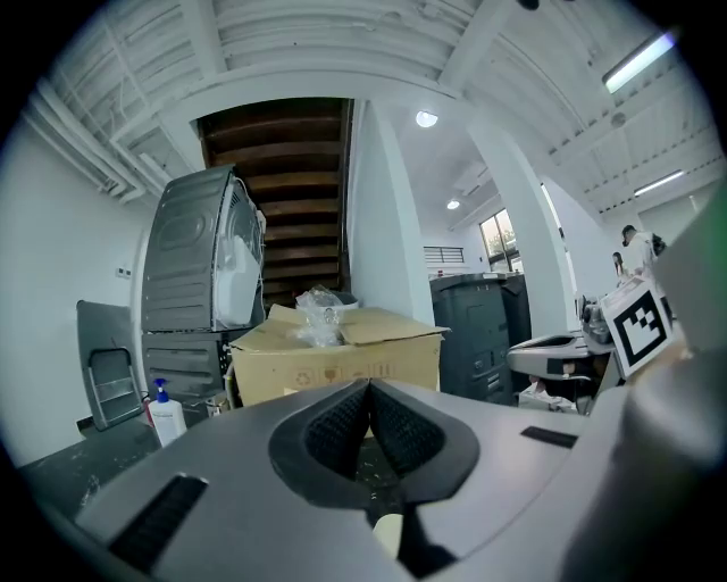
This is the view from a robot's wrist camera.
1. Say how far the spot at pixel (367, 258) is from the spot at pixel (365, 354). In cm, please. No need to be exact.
103
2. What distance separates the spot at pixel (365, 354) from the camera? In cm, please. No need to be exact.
37
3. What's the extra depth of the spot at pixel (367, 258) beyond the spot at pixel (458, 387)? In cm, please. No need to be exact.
55
